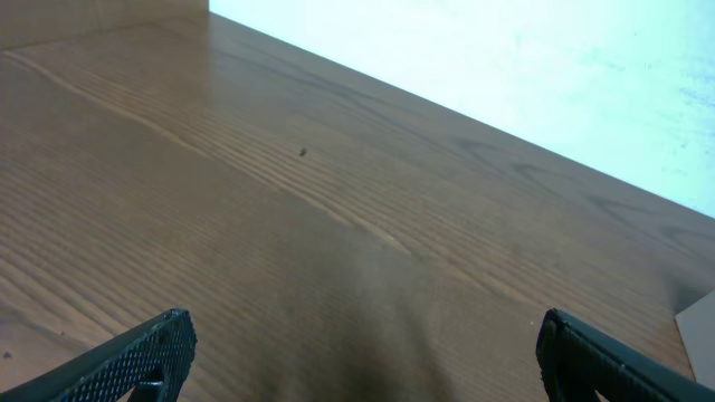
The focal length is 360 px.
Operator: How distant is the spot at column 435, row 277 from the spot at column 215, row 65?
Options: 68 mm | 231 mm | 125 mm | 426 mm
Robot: 426 mm
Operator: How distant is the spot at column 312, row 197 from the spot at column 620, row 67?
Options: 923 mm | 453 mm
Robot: 453 mm
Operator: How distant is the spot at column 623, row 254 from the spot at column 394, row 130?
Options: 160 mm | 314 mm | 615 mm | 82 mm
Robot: 314 mm
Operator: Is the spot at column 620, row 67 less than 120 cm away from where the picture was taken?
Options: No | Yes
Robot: Yes
